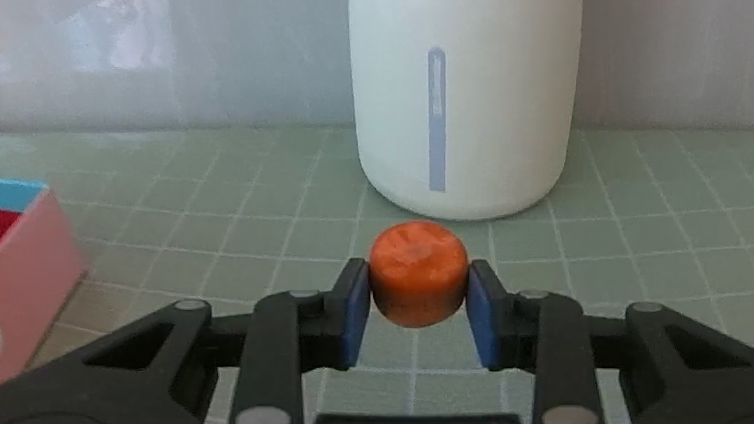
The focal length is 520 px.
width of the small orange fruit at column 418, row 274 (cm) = 2.3
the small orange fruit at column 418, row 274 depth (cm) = 11.8
